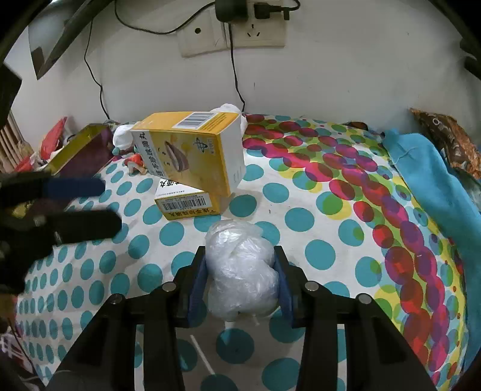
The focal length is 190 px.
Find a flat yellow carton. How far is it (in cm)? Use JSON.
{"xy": [187, 201], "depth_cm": 14.2}
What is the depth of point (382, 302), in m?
0.088
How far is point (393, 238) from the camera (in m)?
0.116
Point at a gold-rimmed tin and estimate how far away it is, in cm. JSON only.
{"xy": [87, 144], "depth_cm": 20.7}
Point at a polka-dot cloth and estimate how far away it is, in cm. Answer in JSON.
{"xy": [315, 252], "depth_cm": 12.3}
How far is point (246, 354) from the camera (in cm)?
8.5
